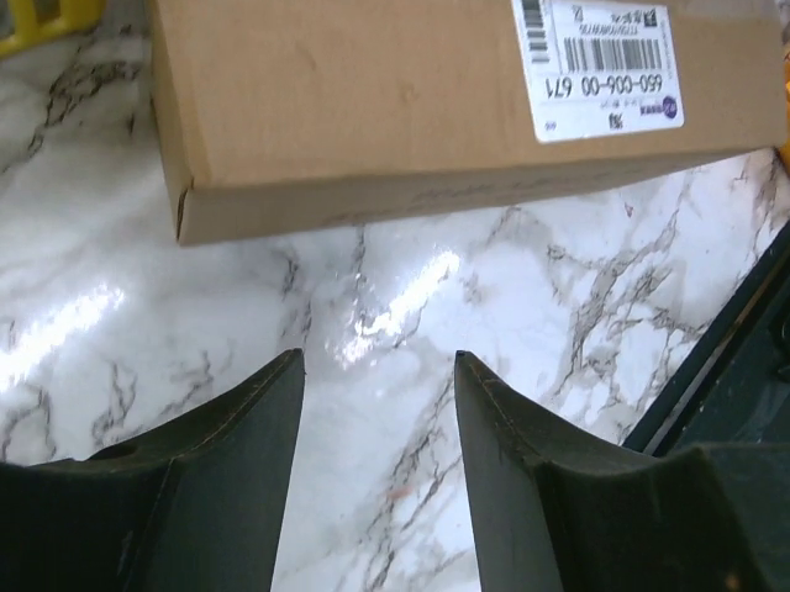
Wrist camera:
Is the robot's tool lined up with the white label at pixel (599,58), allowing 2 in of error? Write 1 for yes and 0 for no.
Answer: 0
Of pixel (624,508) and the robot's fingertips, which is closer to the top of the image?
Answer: the robot's fingertips
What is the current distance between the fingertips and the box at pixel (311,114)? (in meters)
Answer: 0.073 m
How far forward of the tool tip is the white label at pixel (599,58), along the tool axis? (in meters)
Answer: 0.085 m
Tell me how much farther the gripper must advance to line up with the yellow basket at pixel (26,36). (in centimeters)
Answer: 9.6 cm
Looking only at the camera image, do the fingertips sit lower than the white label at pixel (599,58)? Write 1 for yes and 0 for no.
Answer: 1
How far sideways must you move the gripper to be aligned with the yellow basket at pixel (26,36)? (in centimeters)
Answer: left 12.2 cm
